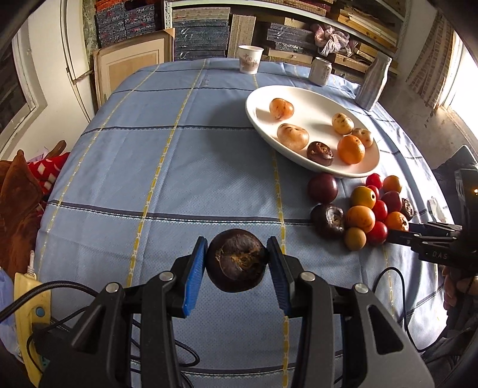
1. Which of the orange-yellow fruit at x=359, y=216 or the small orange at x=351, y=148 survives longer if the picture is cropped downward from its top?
the orange-yellow fruit
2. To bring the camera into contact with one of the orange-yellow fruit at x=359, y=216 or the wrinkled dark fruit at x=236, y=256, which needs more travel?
the orange-yellow fruit
